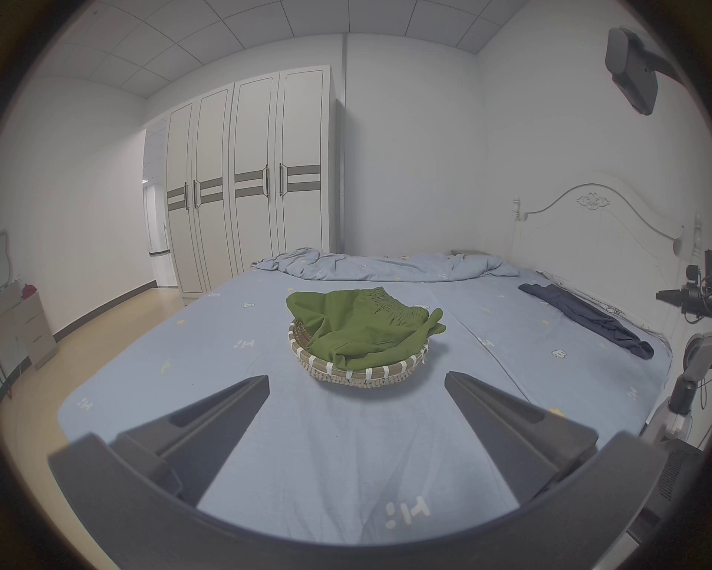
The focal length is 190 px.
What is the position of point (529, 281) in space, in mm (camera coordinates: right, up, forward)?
(1041, 17, 905)

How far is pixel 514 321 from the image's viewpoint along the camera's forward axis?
515 millimetres

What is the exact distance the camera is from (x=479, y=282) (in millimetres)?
891

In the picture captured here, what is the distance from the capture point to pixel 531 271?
107.1cm

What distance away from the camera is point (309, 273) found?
2.994ft

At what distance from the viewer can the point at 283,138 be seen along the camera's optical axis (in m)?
1.126

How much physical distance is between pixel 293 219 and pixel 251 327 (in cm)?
104.8

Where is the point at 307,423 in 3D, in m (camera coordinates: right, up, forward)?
(-0.074, -0.211, 0.245)

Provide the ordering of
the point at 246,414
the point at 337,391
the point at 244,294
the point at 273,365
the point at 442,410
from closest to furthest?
the point at 246,414
the point at 442,410
the point at 337,391
the point at 273,365
the point at 244,294

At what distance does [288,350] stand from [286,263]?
2.314 ft

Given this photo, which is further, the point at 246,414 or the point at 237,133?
the point at 237,133

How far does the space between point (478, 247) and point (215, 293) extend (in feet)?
7.719

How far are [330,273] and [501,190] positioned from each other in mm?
1791

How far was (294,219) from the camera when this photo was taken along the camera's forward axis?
1.338 m

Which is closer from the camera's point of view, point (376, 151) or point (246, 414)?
point (246, 414)

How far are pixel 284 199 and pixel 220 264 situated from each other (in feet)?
2.680

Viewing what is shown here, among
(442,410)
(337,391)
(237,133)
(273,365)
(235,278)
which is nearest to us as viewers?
(442,410)

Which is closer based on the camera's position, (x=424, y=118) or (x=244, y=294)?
(x=244, y=294)

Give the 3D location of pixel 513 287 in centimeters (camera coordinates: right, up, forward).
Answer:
(81.1, -1.4, 81.8)

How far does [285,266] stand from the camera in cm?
101.1

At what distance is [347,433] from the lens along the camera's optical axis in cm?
23.3

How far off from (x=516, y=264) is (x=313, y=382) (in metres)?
1.743

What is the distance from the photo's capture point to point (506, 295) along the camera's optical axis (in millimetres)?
728
